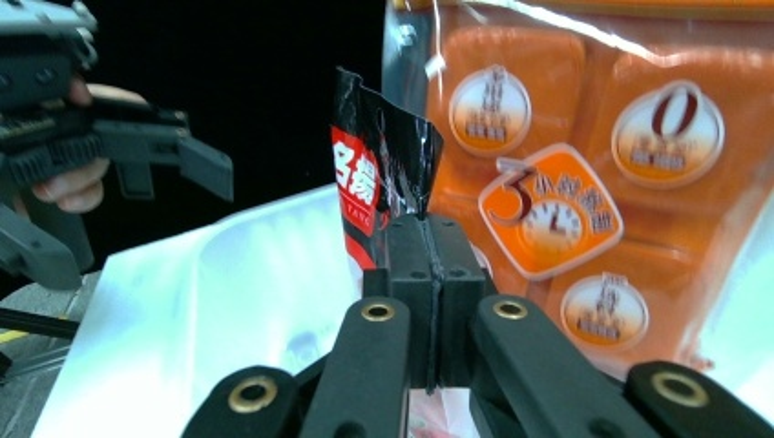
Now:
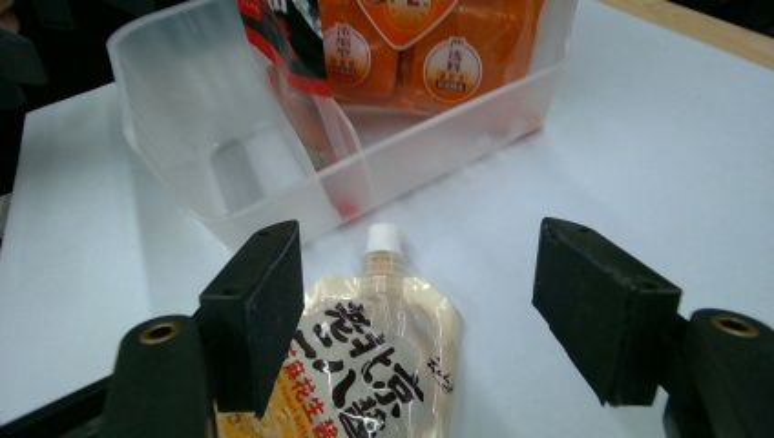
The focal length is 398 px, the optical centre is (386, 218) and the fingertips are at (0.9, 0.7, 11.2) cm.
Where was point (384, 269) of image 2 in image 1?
out of view
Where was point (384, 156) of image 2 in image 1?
out of view
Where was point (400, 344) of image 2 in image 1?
out of view
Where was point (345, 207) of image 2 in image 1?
out of view
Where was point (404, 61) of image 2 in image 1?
[536, 291]
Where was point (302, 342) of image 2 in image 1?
out of view
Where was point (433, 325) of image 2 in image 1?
out of view
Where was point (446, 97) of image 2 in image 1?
[591, 341]
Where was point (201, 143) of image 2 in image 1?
[272, 334]
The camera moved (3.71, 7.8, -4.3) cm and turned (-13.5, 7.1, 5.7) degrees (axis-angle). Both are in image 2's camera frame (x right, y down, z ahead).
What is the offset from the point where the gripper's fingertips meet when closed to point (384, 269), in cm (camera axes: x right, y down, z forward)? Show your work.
Match in image 1: out of view, so can't triangulate
Depth ~ 19.0 cm
Right of the camera = (x - centre x) * depth / focal length = (384 - 386) * 19.0 / 398 = -0.1 cm
Down from the camera = (y - centre y) * depth / focal length = (269 - 218) * 19.0 / 398 = 2.4 cm
From the fingertips = (right, down, depth) - fingertips = (-0.1, 2.4, 19.0) - (0.9, 0.7, 11.2) = (-1.0, 1.7, 7.8) cm
Would closing now pinch that exact spot? no
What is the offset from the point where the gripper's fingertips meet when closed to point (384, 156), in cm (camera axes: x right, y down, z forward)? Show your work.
Match in image 1: out of view, so can't triangulate
Depth ~ 19.8 cm
Right of the camera = (x - centre x) * depth / focal length = (384 - 386) * 19.8 / 398 = -0.1 cm
Down from the camera = (y - centre y) * depth / focal length = (156 - 218) * 19.8 / 398 = -3.1 cm
From the fingertips = (right, down, depth) - fingertips = (-0.1, -3.1, 19.8) - (0.9, 0.7, 11.2) = (-1.0, -3.8, 8.6) cm
Would closing now pinch that exact spot? no
